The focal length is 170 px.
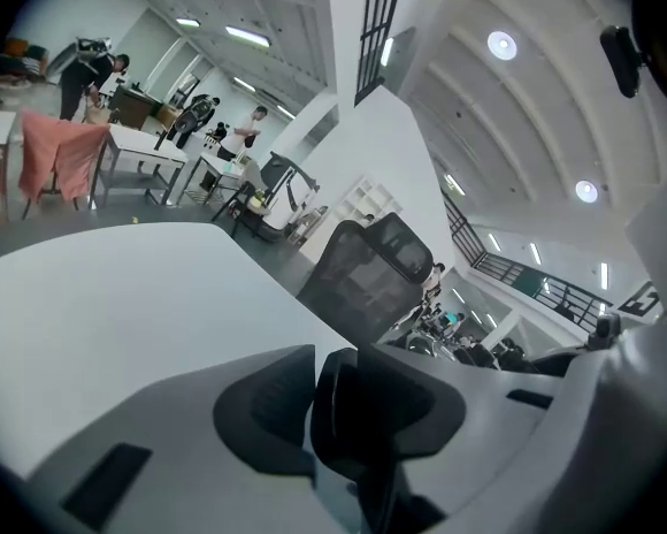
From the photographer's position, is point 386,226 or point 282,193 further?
point 282,193

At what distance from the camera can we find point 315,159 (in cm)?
312.5

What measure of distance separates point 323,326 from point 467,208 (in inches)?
366.00

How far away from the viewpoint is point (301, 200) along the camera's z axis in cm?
231.7

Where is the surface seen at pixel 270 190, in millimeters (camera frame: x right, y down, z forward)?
(-810, -979, 2051)

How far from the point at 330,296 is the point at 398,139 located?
3.702 meters

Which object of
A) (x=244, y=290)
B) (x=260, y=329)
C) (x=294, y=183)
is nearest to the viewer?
(x=260, y=329)

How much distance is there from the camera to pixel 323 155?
3095 mm

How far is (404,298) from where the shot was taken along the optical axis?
772 millimetres

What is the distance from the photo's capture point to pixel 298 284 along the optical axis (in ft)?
7.351

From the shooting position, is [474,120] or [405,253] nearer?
[405,253]

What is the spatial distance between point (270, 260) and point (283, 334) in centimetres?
195.4

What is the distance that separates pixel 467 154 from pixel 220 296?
7.821 metres

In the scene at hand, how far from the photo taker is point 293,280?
7.304 ft

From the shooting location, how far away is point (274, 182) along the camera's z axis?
6.646 feet

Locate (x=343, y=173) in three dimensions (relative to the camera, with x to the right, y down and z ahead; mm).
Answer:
(191, -1839, 3142)

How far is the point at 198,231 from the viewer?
1.203 feet

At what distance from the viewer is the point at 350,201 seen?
320.9 centimetres

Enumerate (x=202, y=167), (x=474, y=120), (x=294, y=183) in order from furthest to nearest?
1. (x=474, y=120)
2. (x=202, y=167)
3. (x=294, y=183)

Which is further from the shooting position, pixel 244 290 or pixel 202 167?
pixel 202 167

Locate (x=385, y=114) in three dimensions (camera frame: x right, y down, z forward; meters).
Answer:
(1.083, -3.131, 2.772)

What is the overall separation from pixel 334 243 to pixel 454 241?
5937 millimetres

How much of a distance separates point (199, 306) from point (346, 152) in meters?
3.667
